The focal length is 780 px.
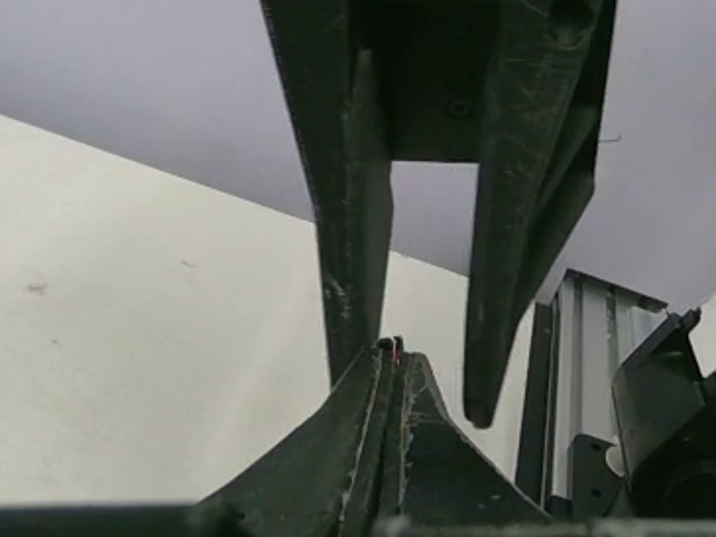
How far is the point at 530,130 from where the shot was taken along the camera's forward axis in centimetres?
14.3

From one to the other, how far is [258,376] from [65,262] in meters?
0.156

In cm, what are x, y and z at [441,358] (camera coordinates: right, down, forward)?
(5.9, 6.3, 53.7)

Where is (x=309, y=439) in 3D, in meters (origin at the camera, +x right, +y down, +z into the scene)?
(-0.006, 0.022, 0.098)

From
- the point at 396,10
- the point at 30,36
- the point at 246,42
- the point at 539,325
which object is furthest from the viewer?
the point at 30,36

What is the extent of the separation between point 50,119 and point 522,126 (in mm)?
663

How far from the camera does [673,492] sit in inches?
12.77

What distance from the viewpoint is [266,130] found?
2.213ft

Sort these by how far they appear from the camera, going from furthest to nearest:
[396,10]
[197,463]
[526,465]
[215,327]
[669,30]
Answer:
[669,30]
[215,327]
[526,465]
[197,463]
[396,10]

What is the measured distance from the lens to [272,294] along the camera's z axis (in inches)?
21.61

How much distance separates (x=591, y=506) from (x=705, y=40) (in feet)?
1.113

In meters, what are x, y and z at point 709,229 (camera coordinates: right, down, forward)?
(0.288, -0.032, 0.613)

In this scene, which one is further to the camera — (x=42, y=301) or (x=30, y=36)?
(x=30, y=36)

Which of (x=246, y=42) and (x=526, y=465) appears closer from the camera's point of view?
(x=526, y=465)

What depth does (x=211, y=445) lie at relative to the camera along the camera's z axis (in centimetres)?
42.6

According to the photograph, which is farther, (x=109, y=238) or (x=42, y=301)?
(x=109, y=238)

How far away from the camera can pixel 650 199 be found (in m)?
0.613

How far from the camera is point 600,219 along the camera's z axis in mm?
630

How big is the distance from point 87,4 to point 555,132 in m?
0.608

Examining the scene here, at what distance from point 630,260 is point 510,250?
0.537 meters

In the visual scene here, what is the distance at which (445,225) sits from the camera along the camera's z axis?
67.8 centimetres

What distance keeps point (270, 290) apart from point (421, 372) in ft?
1.406

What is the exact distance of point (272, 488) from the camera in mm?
83
